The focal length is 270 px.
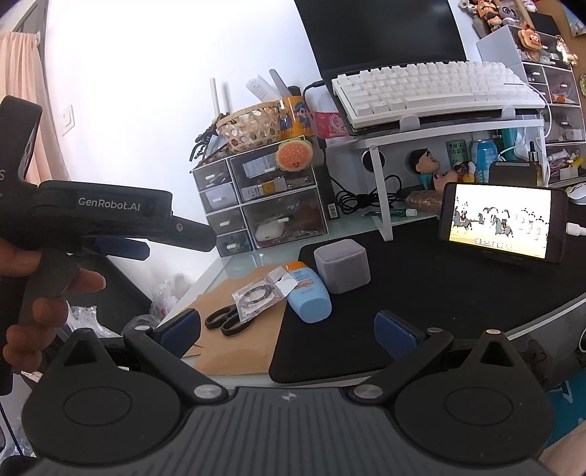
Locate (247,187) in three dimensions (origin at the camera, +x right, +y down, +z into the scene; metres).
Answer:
(-0.077, -0.110, 0.489)

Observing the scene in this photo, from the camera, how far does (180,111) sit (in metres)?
0.587

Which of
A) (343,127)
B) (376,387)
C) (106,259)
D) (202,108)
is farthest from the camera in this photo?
(106,259)

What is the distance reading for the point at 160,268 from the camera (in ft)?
2.523

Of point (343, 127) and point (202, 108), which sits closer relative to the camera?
point (343, 127)

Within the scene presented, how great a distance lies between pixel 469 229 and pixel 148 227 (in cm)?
31.5

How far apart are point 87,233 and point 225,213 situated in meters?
0.392

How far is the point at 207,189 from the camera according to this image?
49.5cm

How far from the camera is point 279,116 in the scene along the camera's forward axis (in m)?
0.458

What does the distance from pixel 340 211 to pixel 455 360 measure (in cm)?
54.5

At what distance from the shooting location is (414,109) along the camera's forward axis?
11.87 inches

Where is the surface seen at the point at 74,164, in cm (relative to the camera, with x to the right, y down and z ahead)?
(-73.4, -28.2, 67.5)

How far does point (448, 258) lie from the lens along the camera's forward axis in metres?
0.281

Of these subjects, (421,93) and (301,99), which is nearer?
(421,93)

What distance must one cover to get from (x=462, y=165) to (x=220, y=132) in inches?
19.95

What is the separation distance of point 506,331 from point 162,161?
0.766 metres

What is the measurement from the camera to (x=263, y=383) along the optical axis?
19.8cm

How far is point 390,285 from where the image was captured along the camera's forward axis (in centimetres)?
27.6

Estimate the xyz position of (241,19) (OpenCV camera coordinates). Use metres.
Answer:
(-0.117, -0.552, 0.477)

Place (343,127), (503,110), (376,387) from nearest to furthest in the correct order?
(376,387)
(503,110)
(343,127)

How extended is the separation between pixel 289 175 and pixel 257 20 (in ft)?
1.383

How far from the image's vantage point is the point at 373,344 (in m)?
0.202

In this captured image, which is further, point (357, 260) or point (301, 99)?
point (301, 99)
